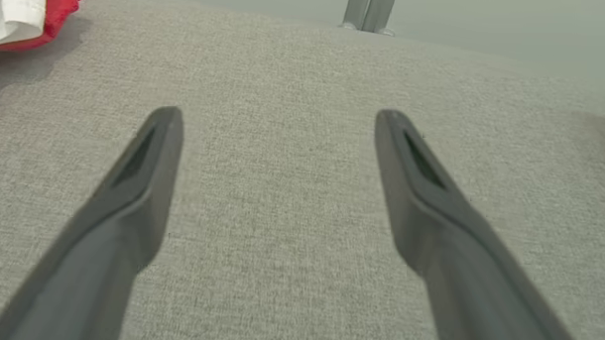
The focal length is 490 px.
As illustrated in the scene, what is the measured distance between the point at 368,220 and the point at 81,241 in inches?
7.81

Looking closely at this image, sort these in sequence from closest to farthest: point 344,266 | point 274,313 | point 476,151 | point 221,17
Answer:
1. point 274,313
2. point 344,266
3. point 476,151
4. point 221,17

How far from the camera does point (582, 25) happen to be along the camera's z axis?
0.802 metres

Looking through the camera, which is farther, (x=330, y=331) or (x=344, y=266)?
(x=344, y=266)

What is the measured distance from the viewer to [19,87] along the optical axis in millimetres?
283

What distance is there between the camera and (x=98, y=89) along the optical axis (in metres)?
0.295

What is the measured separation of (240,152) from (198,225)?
2.23 inches

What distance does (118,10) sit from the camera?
0.391 meters

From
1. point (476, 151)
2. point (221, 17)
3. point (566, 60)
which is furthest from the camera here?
point (566, 60)

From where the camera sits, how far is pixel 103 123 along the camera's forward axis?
271mm

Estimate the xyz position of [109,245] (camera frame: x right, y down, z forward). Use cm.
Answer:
(-2.9, 1.1, 7.2)

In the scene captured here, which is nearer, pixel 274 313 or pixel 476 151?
pixel 274 313

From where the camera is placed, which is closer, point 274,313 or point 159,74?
point 274,313

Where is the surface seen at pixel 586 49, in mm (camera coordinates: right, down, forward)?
(480, -205, 830)

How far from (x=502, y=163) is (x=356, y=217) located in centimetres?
11.8

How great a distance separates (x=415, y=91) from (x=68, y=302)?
0.334 metres

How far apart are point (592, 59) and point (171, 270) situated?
872 millimetres

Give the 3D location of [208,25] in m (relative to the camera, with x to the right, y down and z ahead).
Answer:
(-0.080, -0.124, 0.398)

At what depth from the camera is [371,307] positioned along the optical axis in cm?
22.3

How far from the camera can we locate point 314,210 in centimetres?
25.6

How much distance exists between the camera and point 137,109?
28.6 centimetres

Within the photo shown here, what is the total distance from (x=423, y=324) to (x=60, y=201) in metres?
0.174

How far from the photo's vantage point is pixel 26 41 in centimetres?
28.3
